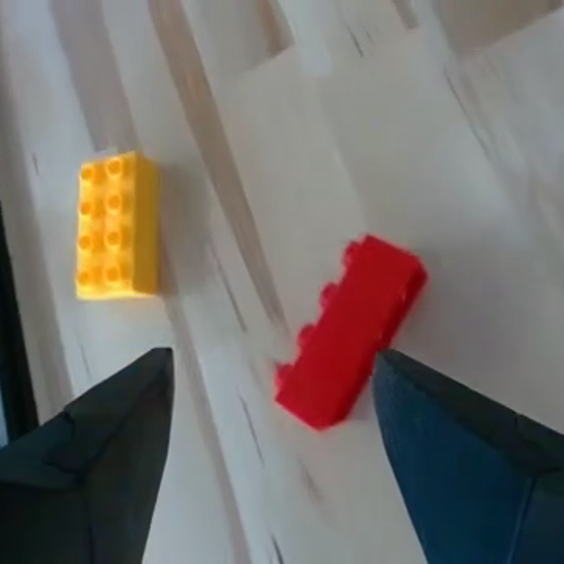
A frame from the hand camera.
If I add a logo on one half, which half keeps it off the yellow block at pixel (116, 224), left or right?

right

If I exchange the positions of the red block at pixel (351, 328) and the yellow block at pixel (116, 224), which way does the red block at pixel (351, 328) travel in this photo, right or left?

left

